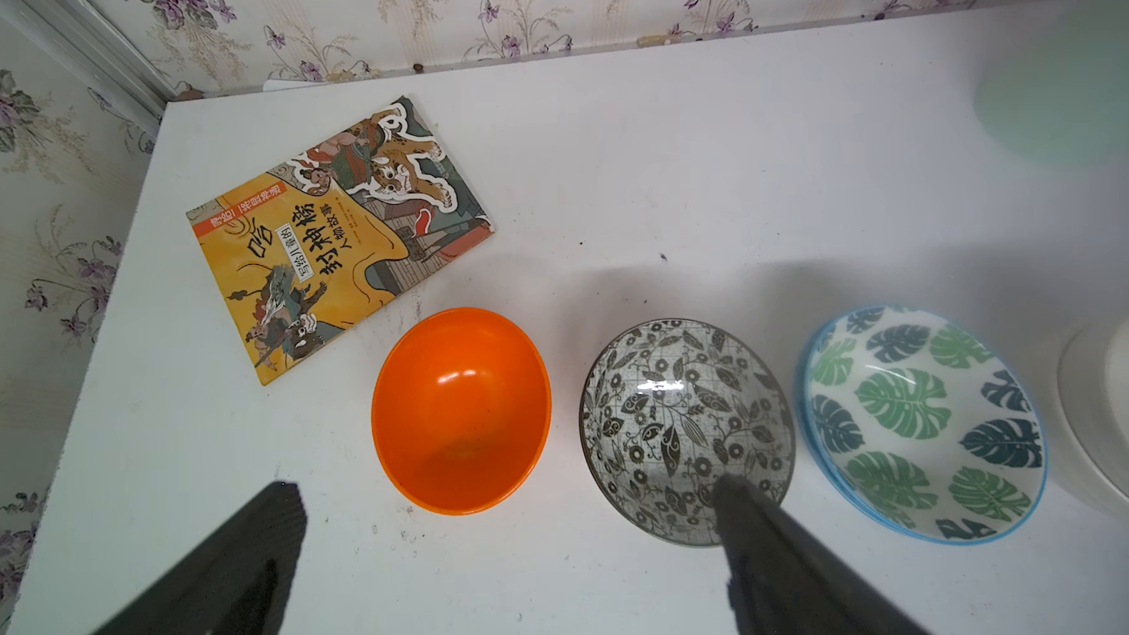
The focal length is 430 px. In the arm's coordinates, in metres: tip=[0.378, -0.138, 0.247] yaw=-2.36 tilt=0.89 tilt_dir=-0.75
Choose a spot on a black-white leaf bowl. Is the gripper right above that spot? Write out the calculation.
Black-white leaf bowl: at (687, 422)
Spot straight below the gripper: (523, 474)
Error right in the image ~ 0.111 m
Error up in the image ~ 0.028 m
Image right, in the arm's axes = (cos(yaw), sin(yaw)) = (cos(-2.36), sin(-2.36)) = (-0.710, -0.704)
Image up, in the arm's axes = (-sin(yaw), cos(yaw)) = (0.704, -0.710)
Move = error right * image right + error up * image up = 0.111 * (-0.710, -0.704) + 0.028 * (0.704, -0.710) = (-0.059, -0.098) m
New position = tip + move = (0.378, -0.138) + (-0.059, -0.098) = (0.319, -0.236) m
Length of the move = sqrt((-0.059)**2 + (-0.098)**2) = 0.114 m
Lined up (within 0.02 m)? 0.114 >= 0.02, so no
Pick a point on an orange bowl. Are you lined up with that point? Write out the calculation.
Orange bowl: at (461, 408)
Spot straight below the gripper: (523, 474)
Error right in the image ~ -0.044 m
Error up in the image ~ 0.038 m
Image right, in the arm's axes = (cos(yaw), sin(yaw)) = (cos(-2.36), sin(-2.36)) = (-0.710, -0.704)
Image up, in the arm's axes = (-sin(yaw), cos(yaw)) = (0.704, -0.710)
Move = error right * image right + error up * image up = -0.044 * (-0.710, -0.704) + 0.038 * (0.704, -0.710) = (0.058, 0.004) m
New position = tip + move = (0.378, -0.138) + (0.058, 0.004) = (0.436, -0.134) m
Length of the move = sqrt(0.058**2 + 0.004**2) = 0.058 m
Lined up (within 0.02 m)? 0.058 >= 0.02, so no
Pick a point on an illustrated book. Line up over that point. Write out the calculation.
Illustrated book: at (339, 235)
Spot straight below the gripper: (523, 474)
Error right in the image ~ -0.166 m
Error up in the image ~ 0.182 m
Image right, in the arm's axes = (cos(yaw), sin(yaw)) = (cos(-2.36), sin(-2.36)) = (-0.710, -0.704)
Image up, in the arm's axes = (-sin(yaw), cos(yaw)) = (0.704, -0.710)
Move = error right * image right + error up * image up = -0.166 * (-0.710, -0.704) + 0.182 * (0.704, -0.710) = (0.246, -0.012) m
New position = tip + move = (0.378, -0.138) + (0.246, -0.012) = (0.624, -0.150) m
Length of the move = sqrt(0.246**2 + (-0.012)**2) = 0.246 m
Already lined up (within 0.02 m)? 0.246 >= 0.02, so no
